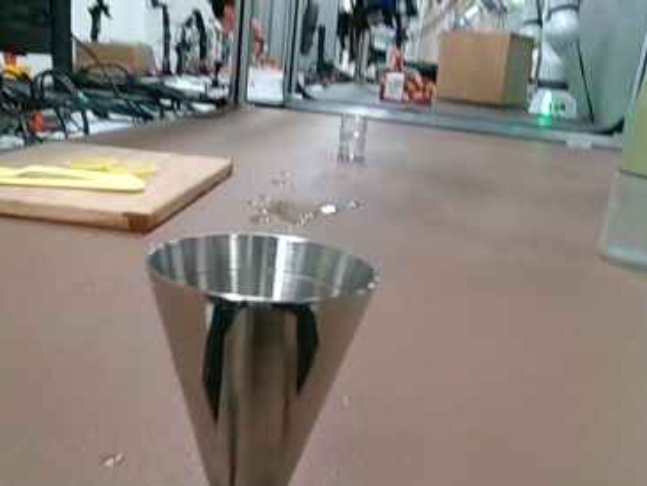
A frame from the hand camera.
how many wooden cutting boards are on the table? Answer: there's one wooden cutting board.
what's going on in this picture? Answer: a shiny metal cone-shaped cup stands close to the camera on a brown tabletop, with a wooden board, a small clear glass and some spilled liquid behind it, and a cluttered workspace in the background.
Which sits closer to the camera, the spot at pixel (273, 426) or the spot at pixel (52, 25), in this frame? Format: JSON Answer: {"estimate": "spot at pixel (273, 426)"}
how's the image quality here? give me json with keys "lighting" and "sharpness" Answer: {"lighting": "bright indoor light", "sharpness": "a bit soft and grainy"}
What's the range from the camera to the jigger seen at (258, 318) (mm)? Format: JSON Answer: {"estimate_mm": 125}
